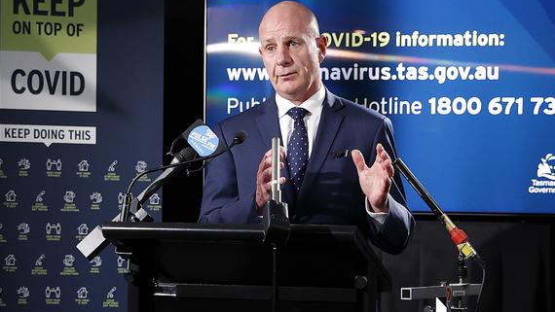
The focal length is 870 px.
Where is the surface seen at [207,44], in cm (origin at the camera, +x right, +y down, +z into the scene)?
(-38, -62, 482)

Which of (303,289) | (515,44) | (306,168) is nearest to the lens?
(303,289)

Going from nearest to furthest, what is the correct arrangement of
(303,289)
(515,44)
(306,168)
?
1. (303,289)
2. (306,168)
3. (515,44)

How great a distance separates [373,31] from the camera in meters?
4.77

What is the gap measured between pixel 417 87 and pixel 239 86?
97 cm

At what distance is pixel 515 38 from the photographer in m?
4.69

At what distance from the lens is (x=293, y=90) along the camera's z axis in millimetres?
3786

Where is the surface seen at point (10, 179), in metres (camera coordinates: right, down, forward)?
(-1.51, 0.13, 4.96)

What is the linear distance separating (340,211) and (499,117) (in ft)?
5.95

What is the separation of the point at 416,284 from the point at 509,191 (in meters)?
0.72

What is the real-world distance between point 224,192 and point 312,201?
338 mm

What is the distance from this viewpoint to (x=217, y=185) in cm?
337

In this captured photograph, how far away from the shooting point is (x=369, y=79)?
476 centimetres

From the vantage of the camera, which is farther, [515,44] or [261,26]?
[515,44]

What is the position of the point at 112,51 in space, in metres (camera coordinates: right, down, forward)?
(-0.95, -0.60, 5.02)

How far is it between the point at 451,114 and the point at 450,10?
56cm

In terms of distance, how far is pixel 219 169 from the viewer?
11.2 feet

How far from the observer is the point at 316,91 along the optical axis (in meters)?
3.83

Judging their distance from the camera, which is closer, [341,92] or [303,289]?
[303,289]

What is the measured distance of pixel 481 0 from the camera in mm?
4702

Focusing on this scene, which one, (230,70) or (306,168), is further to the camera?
(230,70)

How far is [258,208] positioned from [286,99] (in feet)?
3.69

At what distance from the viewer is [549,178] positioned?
4.62m
